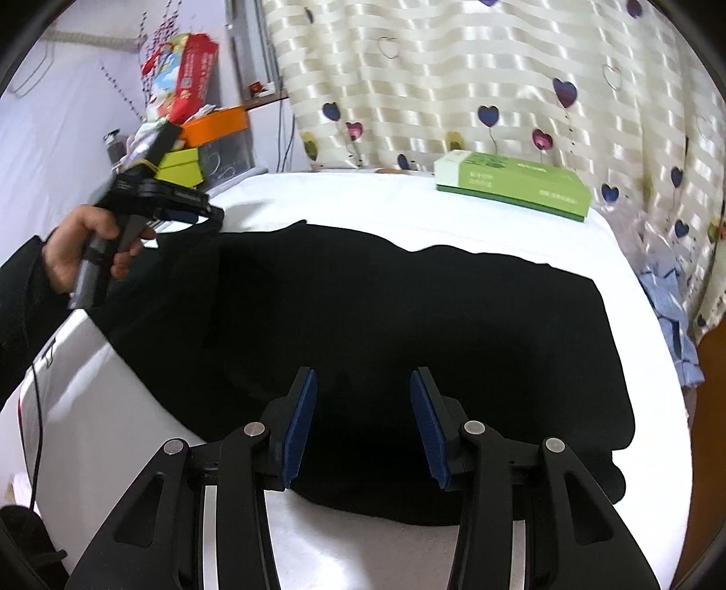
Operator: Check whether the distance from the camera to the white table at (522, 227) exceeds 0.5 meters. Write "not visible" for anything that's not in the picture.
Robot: No
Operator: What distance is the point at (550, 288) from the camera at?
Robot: Approx. 0.163 meters
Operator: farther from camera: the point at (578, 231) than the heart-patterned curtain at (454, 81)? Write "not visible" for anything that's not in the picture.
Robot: No
